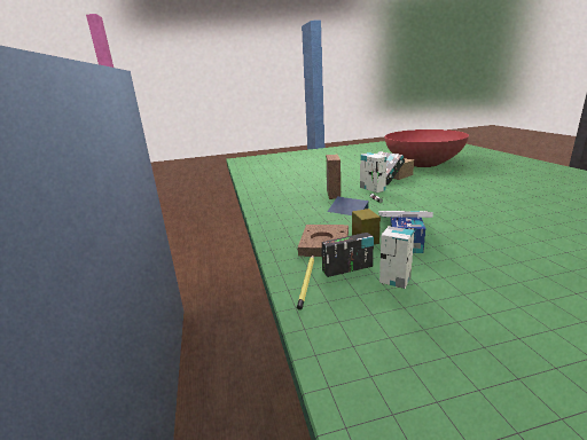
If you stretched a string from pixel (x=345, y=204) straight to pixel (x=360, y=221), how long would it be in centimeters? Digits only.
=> 18.8
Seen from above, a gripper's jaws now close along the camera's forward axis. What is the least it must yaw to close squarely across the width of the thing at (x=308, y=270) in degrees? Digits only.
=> 80
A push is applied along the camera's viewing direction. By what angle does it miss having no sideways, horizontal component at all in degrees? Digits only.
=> 68
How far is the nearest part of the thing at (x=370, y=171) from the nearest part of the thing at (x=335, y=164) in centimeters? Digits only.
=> 6.2
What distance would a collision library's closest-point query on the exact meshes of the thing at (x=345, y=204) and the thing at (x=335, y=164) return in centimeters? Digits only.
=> 3.9
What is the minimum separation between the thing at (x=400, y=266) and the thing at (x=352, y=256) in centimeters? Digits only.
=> 2.5
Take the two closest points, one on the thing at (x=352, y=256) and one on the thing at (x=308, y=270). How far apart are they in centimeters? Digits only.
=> 1.6
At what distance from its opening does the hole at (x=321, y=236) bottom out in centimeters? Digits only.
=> 0.8
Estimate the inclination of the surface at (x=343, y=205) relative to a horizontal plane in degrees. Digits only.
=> 20
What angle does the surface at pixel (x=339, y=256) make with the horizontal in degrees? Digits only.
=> 90
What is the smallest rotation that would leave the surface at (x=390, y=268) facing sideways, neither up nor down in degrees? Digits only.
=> 0
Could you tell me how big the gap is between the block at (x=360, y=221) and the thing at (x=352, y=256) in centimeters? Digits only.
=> 5.1
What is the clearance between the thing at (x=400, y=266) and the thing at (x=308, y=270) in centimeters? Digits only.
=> 10.1
